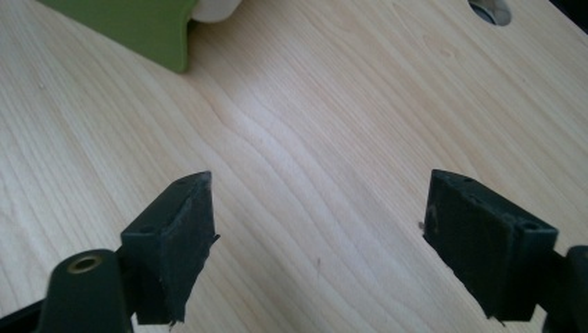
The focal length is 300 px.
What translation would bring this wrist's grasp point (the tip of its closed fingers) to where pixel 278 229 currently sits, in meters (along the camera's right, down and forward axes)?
(-0.017, 0.028, 0.054)

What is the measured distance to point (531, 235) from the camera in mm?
64

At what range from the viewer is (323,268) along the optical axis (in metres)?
0.165

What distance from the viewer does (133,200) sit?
155 mm

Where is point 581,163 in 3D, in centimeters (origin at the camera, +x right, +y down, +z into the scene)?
(23.3, -0.3, 24.2)

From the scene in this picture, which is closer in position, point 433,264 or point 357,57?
point 433,264

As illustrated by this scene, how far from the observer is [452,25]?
0.884ft

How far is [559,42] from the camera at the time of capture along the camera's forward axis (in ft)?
0.986

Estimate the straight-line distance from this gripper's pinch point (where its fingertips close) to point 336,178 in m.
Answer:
0.075

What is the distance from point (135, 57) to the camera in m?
0.183

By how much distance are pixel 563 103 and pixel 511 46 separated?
0.223 feet

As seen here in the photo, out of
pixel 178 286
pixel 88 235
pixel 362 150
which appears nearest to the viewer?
pixel 178 286

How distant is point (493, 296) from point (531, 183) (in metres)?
0.199

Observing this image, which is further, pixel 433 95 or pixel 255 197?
pixel 433 95

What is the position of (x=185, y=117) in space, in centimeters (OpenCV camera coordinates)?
(-6.4, -2.9, 17.7)

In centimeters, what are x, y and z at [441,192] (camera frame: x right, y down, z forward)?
(4.5, 0.8, 9.1)

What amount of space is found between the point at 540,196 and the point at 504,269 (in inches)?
7.94

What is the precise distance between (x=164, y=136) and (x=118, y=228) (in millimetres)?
54

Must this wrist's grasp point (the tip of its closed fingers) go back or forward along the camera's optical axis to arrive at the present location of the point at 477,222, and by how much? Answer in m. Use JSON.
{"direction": "back", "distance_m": 0.036}

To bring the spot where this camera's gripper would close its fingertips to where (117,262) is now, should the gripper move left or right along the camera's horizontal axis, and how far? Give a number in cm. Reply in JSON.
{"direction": "left", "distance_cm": 4.5}

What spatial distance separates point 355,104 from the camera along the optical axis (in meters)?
0.209

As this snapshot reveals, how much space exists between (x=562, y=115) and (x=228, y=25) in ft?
0.943

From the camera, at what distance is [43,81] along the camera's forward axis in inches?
6.48

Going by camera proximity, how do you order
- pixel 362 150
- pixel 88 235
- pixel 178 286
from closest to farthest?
pixel 178 286 → pixel 88 235 → pixel 362 150

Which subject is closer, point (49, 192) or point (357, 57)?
point (49, 192)

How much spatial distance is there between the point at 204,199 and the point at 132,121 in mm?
107

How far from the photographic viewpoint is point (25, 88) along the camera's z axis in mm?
161
